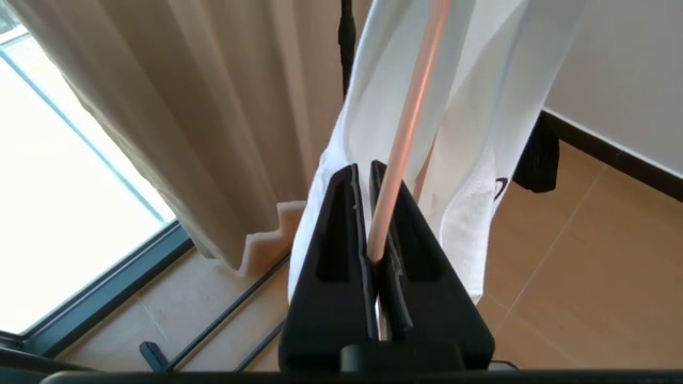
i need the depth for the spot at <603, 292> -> 111.1 cm
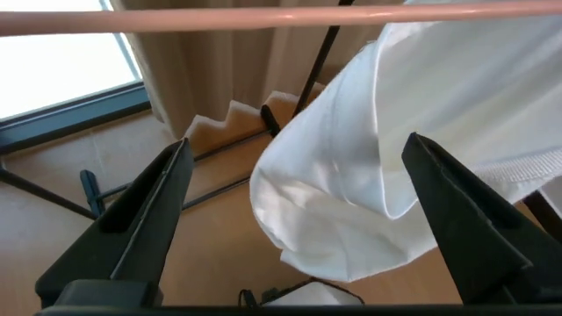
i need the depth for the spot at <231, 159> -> 118.5 cm
